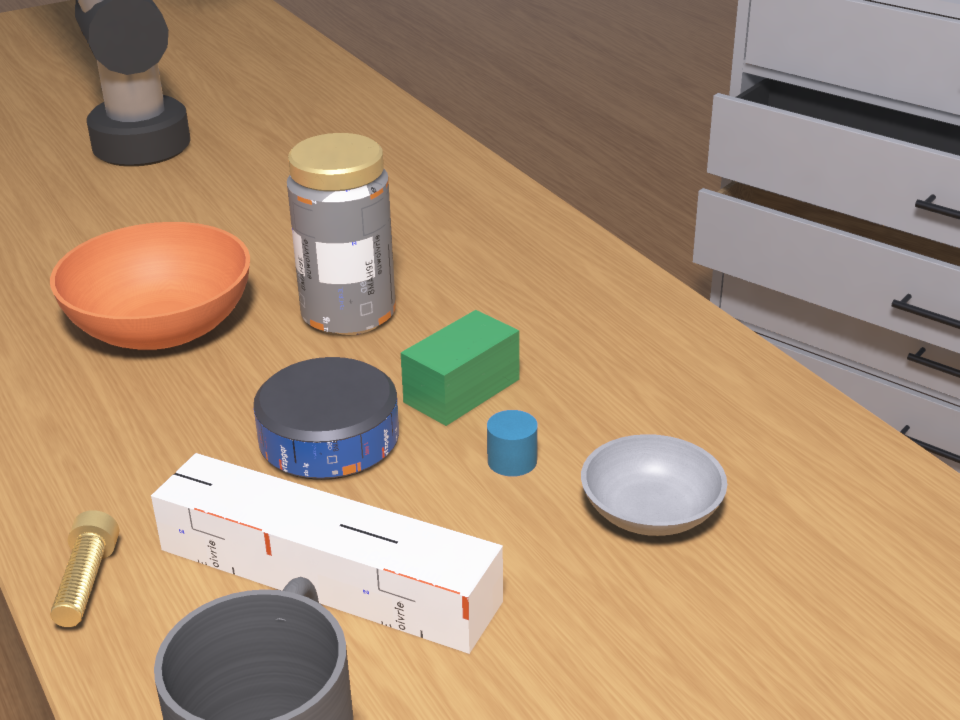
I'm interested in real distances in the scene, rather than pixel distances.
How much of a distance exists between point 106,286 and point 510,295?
0.284 metres

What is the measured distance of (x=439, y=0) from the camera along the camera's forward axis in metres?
4.037

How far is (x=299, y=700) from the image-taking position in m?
0.594

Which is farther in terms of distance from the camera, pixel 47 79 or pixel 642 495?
pixel 47 79

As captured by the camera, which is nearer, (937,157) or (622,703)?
(622,703)

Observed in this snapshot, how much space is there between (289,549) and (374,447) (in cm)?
11.2

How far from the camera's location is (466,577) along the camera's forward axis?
25.32 inches

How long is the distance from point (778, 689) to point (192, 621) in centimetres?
27.9

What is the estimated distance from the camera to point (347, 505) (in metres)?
0.690

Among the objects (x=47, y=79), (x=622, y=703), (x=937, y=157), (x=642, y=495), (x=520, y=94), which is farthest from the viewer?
(x=520, y=94)

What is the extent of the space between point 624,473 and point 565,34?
317.6cm

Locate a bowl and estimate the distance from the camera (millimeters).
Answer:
[653, 483], 758 millimeters

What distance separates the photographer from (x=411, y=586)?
0.647 metres

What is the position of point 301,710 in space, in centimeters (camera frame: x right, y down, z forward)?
(-6.8, 13.4, 50.7)

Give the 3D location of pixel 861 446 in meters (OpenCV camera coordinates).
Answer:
(0.228, 0.052, 0.790)

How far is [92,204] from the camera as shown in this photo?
42.24 inches

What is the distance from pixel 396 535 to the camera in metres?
0.670

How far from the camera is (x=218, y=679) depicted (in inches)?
22.73
